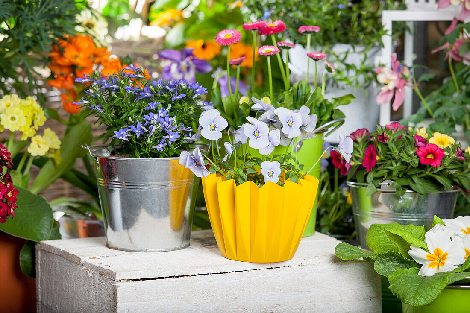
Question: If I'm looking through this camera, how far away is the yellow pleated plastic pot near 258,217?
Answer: 0.848 metres

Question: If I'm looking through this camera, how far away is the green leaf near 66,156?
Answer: 1.111 metres

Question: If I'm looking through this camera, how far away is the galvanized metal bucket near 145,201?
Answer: 0.899 metres

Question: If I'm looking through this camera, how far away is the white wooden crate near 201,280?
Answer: 0.848 metres

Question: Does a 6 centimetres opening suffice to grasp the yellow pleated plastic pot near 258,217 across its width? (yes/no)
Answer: no

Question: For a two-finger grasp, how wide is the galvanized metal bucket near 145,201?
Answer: 0.140 metres

